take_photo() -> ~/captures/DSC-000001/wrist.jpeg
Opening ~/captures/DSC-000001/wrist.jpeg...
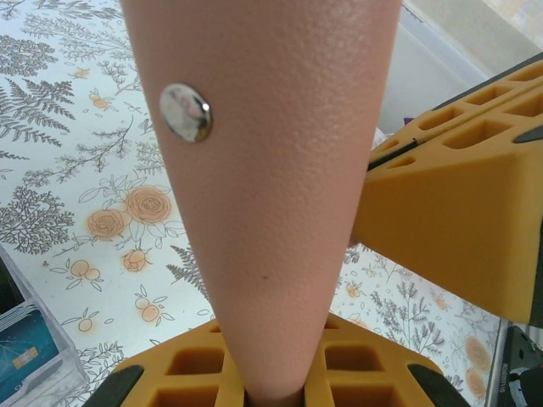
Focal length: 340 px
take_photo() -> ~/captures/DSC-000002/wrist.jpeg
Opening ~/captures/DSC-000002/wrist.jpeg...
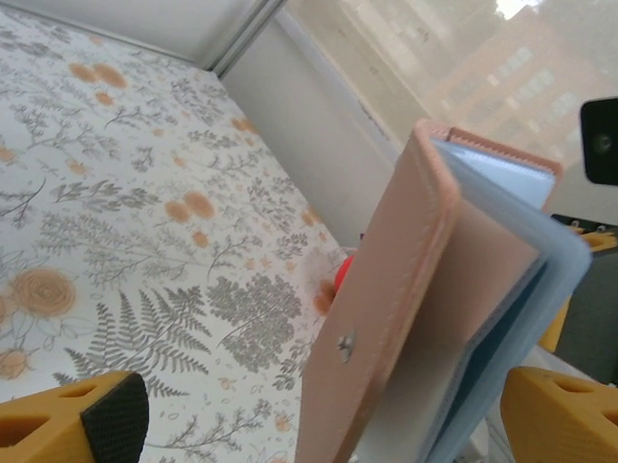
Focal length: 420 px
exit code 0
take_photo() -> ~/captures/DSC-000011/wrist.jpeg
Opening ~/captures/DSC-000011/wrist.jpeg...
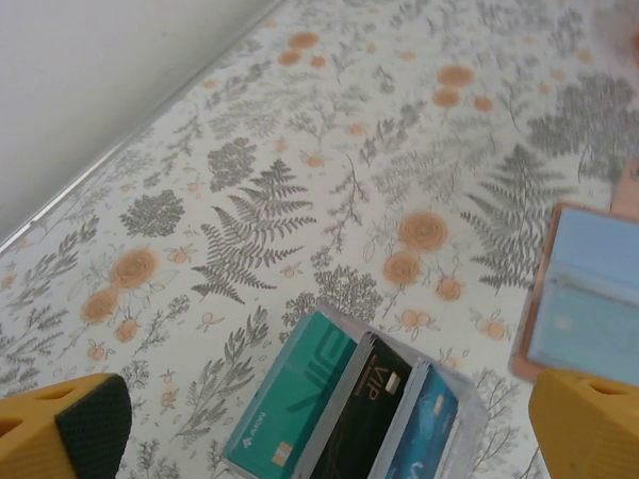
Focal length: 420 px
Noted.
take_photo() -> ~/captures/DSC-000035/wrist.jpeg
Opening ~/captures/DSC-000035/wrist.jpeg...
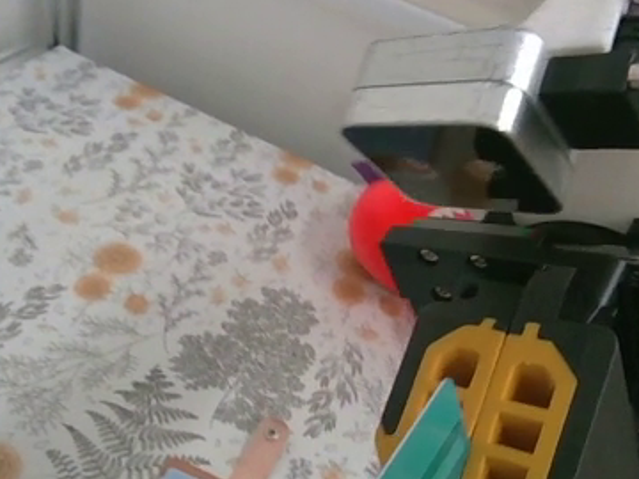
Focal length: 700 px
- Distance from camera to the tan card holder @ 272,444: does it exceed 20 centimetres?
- Yes
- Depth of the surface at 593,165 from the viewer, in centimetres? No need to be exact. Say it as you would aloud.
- Seventeen centimetres
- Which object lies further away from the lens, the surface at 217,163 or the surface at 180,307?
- The surface at 217,163
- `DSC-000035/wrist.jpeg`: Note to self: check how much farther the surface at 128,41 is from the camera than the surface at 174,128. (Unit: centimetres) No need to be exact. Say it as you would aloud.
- Sixteen centimetres
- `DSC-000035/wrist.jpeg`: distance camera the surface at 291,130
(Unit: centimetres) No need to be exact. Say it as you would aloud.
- Eighty-eight centimetres
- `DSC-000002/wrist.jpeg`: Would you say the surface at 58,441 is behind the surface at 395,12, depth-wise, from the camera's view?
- No
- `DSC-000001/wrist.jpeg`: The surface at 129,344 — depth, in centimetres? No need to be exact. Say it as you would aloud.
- Twenty-three centimetres
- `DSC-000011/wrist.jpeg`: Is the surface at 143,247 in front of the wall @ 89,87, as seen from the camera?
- Yes
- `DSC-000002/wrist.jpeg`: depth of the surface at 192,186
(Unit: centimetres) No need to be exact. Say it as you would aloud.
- Fifty centimetres
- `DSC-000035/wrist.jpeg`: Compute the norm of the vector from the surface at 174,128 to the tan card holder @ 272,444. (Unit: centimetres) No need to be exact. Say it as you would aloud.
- Forty-one centimetres
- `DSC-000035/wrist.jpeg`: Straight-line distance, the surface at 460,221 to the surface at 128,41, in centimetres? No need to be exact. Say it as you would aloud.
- Eighty-one centimetres
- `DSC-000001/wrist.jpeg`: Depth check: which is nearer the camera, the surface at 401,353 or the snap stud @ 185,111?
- The snap stud @ 185,111
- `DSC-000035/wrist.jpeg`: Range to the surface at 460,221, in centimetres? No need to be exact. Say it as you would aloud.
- Twenty-one centimetres
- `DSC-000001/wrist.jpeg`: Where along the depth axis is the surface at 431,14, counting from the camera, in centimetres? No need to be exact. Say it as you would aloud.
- Sixty centimetres
